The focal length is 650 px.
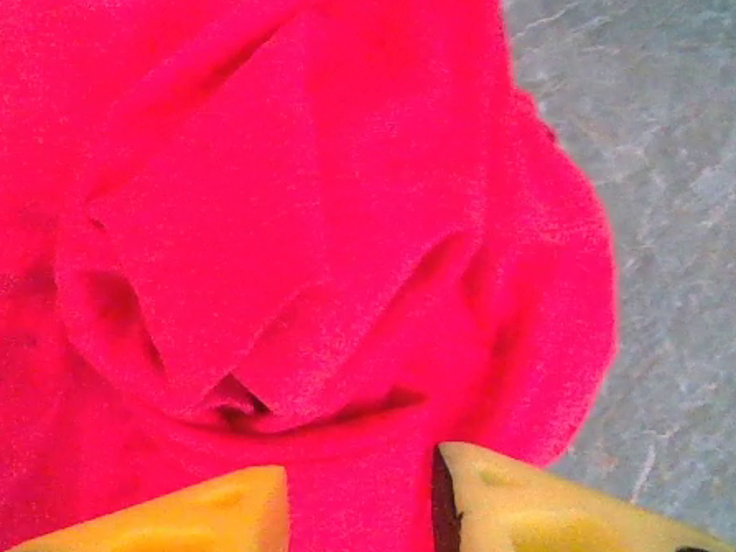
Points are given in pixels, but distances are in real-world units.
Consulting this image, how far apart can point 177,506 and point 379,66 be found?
0.355ft

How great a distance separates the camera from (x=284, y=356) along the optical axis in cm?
13.4

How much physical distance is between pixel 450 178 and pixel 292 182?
0.037 metres

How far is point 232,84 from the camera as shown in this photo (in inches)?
5.52

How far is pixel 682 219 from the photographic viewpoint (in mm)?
338

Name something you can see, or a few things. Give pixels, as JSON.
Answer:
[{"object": "shirt", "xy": [246, 172]}]

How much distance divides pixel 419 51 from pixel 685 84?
9.89 inches

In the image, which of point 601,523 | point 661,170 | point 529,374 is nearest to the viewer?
point 601,523

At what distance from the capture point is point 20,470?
0.173m

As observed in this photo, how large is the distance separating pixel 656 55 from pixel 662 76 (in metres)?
0.012

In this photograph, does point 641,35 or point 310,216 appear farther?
point 641,35

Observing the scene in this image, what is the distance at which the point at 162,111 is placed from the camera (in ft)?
0.513

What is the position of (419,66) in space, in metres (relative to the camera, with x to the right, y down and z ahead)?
(0.012, -0.050, 0.151)

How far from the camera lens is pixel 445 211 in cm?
14.0

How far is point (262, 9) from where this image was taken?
0.148 meters

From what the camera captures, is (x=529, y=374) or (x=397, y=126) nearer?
(x=397, y=126)

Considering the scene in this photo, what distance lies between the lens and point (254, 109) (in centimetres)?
13.7

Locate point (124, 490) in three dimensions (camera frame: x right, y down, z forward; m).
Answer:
(-0.068, 0.060, 0.182)
